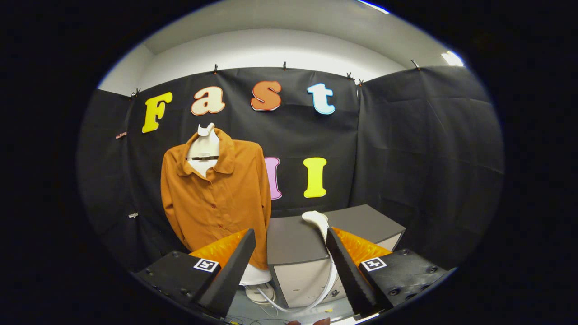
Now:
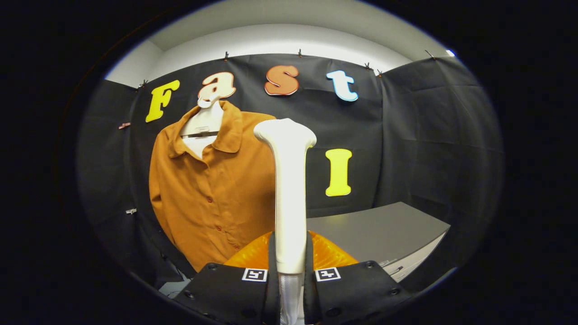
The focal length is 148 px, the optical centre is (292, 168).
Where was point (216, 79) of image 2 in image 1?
[206, 94]
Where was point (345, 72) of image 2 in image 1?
[325, 85]
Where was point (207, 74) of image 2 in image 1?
[198, 87]
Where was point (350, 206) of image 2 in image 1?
[327, 205]
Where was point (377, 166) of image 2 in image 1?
[351, 171]
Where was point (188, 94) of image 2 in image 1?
[182, 107]
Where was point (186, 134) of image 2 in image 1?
[190, 157]
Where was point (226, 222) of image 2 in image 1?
[226, 222]
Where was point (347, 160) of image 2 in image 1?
[322, 167]
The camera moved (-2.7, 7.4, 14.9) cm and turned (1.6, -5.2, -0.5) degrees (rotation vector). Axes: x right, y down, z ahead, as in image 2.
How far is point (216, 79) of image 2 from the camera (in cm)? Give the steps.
Match in image 1: (206, 94)
Lens distortion: too large to triangulate
Depth ≈ 66.5 cm
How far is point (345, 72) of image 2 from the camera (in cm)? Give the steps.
Match in image 1: (325, 85)
Lens distortion: too large to triangulate
Depth ≈ 77.3 cm
